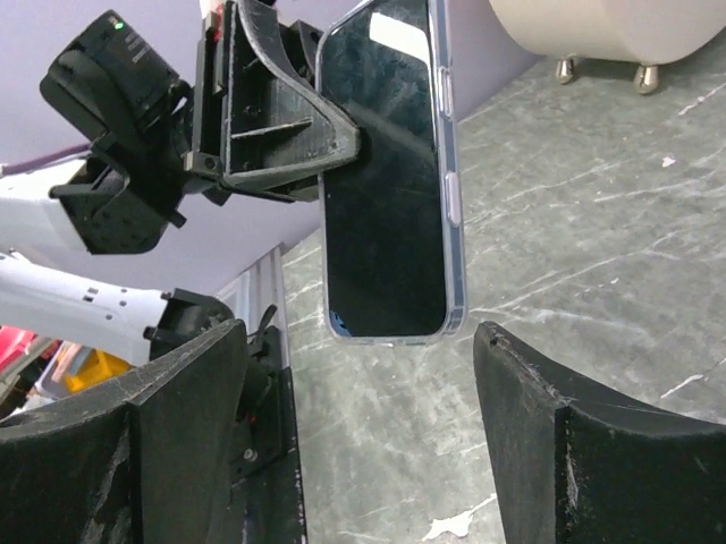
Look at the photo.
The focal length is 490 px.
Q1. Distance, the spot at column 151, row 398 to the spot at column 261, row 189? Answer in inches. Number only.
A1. 7.3

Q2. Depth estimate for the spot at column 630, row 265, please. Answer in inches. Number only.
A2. 15.1

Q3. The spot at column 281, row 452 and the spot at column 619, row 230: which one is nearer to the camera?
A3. spot at column 619, row 230

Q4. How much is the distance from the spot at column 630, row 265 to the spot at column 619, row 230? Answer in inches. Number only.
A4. 1.7

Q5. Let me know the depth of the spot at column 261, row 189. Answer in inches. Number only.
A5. 10.2

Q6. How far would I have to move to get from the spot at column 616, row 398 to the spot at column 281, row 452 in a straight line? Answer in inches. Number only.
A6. 17.6

